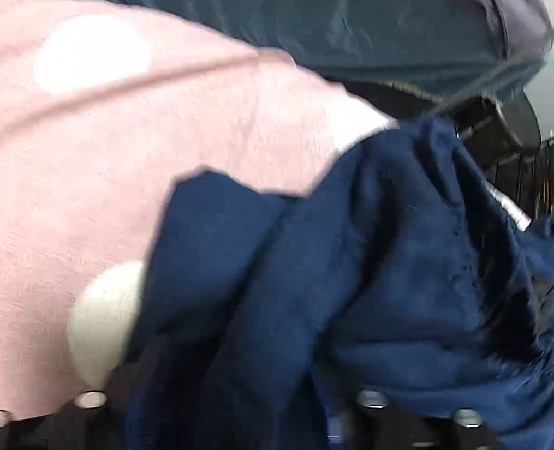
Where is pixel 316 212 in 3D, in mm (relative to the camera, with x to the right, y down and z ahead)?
(19, -6, 160)

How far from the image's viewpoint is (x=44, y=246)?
125mm

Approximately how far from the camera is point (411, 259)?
151mm

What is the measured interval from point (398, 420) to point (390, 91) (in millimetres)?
861

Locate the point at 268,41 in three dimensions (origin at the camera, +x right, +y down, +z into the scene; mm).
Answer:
(-9, -463, 760)

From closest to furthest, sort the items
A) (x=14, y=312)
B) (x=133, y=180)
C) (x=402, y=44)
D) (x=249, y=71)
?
(x=14, y=312) → (x=133, y=180) → (x=249, y=71) → (x=402, y=44)

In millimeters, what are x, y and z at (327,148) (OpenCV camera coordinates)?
(31, -47, 202)

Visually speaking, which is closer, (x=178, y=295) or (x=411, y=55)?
(x=178, y=295)

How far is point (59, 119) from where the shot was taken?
0.139 meters

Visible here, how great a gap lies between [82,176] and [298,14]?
68.8 centimetres

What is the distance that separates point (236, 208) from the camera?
0.520 feet

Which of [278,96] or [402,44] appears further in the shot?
[402,44]

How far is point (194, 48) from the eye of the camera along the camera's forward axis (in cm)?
18.2

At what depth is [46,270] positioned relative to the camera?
0.123 m

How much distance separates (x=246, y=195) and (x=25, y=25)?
175mm

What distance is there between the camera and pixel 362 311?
140 millimetres

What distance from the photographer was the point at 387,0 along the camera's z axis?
508 mm

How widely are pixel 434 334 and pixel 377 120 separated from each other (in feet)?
0.505

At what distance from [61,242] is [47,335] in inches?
1.70

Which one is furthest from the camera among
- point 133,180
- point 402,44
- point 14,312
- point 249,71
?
point 402,44

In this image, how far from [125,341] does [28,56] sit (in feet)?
0.542

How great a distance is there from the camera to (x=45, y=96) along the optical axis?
136 mm

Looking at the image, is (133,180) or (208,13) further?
(208,13)
